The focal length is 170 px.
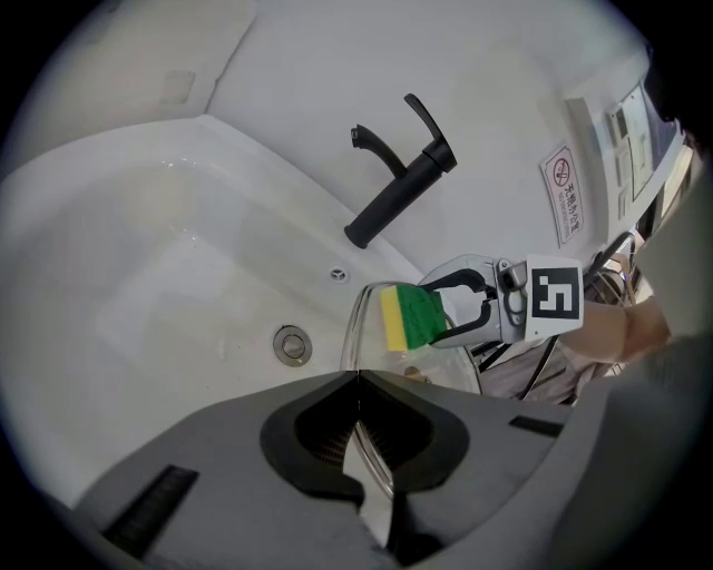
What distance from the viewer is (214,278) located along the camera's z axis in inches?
7.10

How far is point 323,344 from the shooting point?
255 mm

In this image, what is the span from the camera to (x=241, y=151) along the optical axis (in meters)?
0.178

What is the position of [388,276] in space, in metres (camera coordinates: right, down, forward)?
(0.050, -0.014, 0.268)

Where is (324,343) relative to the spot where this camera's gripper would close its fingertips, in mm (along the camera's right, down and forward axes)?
(-60, 40, 147)

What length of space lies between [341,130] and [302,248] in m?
0.212

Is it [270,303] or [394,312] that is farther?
[270,303]

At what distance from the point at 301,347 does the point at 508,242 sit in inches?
19.32

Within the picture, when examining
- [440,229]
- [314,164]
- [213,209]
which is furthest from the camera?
[440,229]

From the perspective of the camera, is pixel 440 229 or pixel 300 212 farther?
pixel 440 229

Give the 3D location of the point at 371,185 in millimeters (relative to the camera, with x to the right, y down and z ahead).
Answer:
(25, -178, 271)

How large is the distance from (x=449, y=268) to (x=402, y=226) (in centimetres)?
14.3

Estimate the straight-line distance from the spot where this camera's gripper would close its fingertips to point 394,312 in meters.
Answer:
0.079

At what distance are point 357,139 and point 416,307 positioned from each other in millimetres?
213

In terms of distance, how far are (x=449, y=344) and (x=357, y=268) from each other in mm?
162

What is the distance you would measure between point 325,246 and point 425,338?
171mm

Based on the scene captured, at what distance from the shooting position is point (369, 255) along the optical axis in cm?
26.0

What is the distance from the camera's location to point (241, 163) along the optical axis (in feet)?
0.566

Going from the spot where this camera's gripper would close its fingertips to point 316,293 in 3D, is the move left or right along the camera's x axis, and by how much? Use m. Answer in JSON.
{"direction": "left", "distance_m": 0.069}

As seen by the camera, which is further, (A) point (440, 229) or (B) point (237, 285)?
(A) point (440, 229)

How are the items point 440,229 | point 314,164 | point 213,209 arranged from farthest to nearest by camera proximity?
1. point 440,229
2. point 314,164
3. point 213,209

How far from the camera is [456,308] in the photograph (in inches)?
17.25

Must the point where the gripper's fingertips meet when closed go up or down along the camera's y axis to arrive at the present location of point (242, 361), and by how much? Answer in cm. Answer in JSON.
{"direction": "down", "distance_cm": 3.8}

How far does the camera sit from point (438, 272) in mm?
219

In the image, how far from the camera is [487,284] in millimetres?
182

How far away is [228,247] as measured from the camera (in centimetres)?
19.7

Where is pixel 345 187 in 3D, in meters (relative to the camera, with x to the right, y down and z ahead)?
(-0.021, -0.175, 0.274)
